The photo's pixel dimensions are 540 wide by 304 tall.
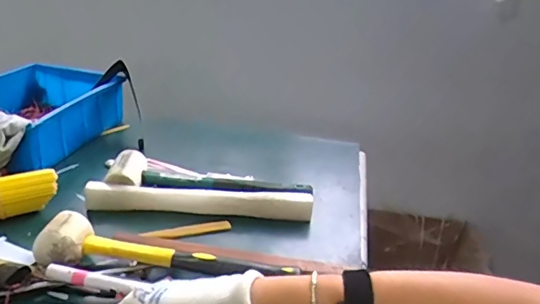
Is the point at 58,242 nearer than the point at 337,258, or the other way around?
the point at 58,242

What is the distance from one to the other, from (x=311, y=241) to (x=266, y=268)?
0.14 metres

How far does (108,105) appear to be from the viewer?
0.91m

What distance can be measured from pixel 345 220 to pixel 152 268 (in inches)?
11.17

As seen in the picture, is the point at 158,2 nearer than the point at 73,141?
No

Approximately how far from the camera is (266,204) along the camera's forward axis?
0.66m

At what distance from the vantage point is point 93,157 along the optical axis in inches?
32.61

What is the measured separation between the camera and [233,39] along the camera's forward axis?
165.1 centimetres

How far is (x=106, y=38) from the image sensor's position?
1648 mm

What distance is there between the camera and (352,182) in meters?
0.80

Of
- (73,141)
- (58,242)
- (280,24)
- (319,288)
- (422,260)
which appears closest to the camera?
(319,288)

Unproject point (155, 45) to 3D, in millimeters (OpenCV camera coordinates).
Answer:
(-384, -359, 1655)

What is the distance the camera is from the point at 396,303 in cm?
33.6

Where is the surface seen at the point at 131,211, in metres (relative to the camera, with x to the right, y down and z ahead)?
(-0.187, 0.081, 0.668)

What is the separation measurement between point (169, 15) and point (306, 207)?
3.643ft

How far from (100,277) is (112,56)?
1.36 meters

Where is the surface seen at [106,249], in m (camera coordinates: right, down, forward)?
(-0.179, 0.107, 0.539)

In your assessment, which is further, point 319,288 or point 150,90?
point 150,90

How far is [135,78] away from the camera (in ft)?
5.68

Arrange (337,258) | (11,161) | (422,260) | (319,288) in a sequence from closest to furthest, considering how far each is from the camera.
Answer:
(319,288), (337,258), (11,161), (422,260)

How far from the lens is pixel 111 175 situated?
2.190 ft

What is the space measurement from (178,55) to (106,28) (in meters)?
0.25

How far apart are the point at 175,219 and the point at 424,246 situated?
3.101 feet
